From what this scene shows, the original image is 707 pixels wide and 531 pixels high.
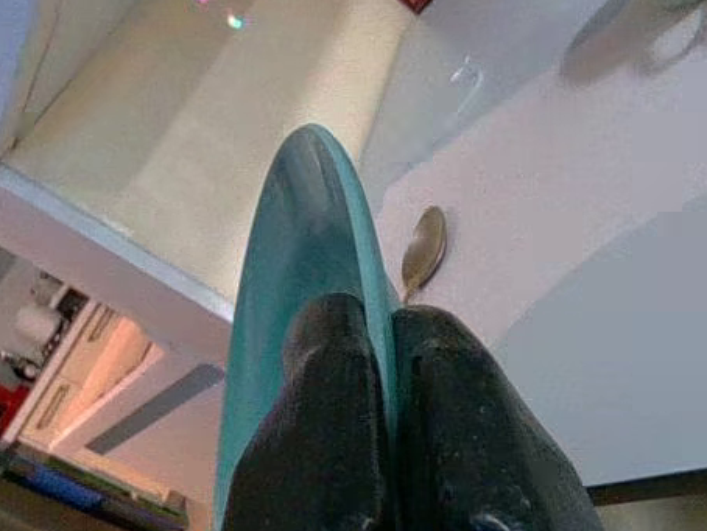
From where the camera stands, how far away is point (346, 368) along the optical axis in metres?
0.071

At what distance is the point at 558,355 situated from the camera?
258 millimetres

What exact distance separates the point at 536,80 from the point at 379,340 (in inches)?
15.13

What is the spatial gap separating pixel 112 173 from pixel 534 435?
1.621 feet

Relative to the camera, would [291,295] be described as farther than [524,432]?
Yes

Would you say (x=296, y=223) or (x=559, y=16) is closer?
(x=296, y=223)

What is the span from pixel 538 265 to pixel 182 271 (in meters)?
0.301

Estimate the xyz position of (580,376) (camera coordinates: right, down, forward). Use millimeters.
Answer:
(86, 42, 241)

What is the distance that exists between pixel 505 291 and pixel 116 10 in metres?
0.423

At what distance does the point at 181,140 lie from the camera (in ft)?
1.836

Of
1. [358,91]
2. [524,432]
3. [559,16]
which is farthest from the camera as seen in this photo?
[358,91]

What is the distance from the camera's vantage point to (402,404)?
0.074 m

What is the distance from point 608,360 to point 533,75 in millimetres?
255

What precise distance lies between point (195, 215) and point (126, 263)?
7.8 centimetres

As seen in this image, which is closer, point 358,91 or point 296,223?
point 296,223

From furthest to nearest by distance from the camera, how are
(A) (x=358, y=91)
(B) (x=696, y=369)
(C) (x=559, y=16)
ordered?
1. (A) (x=358, y=91)
2. (C) (x=559, y=16)
3. (B) (x=696, y=369)

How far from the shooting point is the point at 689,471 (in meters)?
0.183

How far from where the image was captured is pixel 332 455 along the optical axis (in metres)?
0.061

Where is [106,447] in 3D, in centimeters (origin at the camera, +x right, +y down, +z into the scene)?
(-33.6, 24.8, 84.3)

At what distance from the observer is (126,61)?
1.846 ft

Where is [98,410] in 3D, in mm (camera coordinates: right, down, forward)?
(-308, 175, 750)

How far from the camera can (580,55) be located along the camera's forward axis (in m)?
0.391

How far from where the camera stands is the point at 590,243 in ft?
0.919
